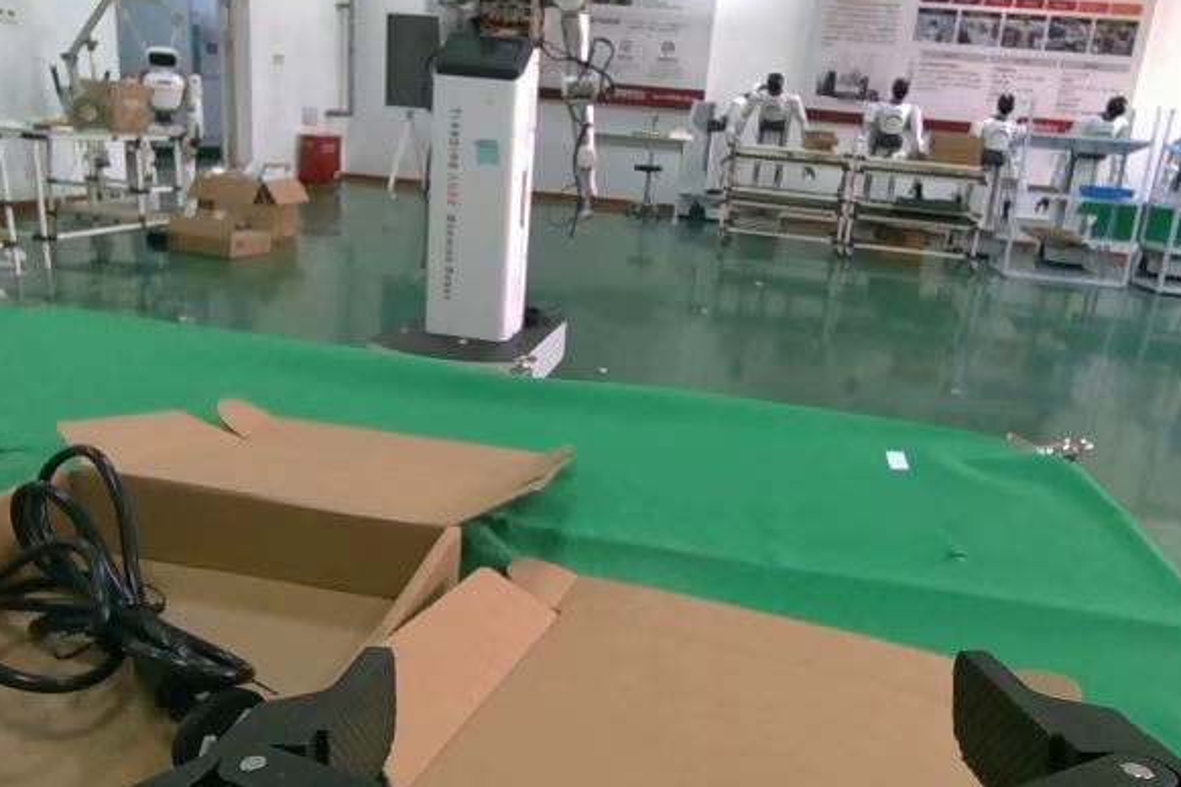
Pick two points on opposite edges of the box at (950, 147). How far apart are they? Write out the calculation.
True size: about 36.6 cm
Edge pixels: (930, 145), (982, 152)
Size in the image = sqrt((982 - 930)^2 + (152 - 145)^2) = 52 px
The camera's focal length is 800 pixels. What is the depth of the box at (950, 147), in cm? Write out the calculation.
Depth = focal length * true size / size in the image = 800 * 36.6 / 52 = 563.1 cm
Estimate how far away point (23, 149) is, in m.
4.599
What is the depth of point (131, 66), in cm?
533.8
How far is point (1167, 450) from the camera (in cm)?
293.8
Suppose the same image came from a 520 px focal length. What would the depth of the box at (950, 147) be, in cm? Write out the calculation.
Depth = focal length * true size / size in the image = 520 * 36.6 / 52 = 366.0 cm
